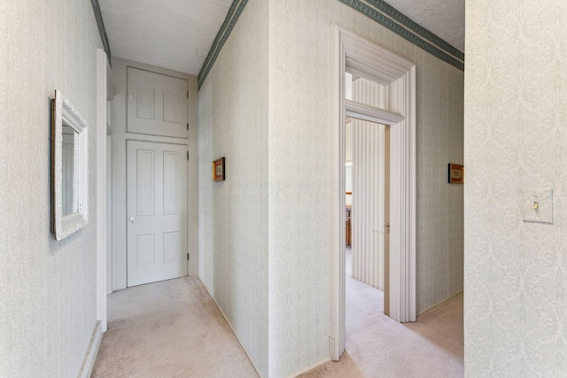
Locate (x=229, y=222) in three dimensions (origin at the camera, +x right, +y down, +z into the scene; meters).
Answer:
(-0.48, 0.30, 2.30)

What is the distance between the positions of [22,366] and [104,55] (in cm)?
237

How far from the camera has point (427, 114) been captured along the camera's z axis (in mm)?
2562

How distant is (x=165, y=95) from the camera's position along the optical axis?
136 inches

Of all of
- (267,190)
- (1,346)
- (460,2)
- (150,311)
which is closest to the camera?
(1,346)

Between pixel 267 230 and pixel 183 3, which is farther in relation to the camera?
pixel 183 3

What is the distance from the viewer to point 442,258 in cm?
276

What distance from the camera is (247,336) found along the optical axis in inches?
76.5

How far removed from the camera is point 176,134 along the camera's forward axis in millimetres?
3531

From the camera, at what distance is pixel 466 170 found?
1111 mm

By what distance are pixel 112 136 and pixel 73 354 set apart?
97.1 inches

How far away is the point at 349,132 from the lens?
5051mm

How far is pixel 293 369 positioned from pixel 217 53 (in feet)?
9.54

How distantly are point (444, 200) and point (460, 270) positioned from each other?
907 mm

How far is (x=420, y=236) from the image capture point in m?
2.52

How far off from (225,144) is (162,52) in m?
1.57

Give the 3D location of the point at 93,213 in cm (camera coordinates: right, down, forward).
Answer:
(-155, 20, 211)

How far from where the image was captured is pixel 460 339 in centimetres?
210

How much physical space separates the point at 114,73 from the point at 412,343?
4.19 meters

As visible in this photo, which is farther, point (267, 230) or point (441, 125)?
point (441, 125)

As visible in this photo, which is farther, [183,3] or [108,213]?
[108,213]

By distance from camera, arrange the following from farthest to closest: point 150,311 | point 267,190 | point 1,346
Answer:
point 150,311, point 267,190, point 1,346

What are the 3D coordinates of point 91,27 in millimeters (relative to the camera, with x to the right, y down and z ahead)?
(-1479, -1243, 1986)
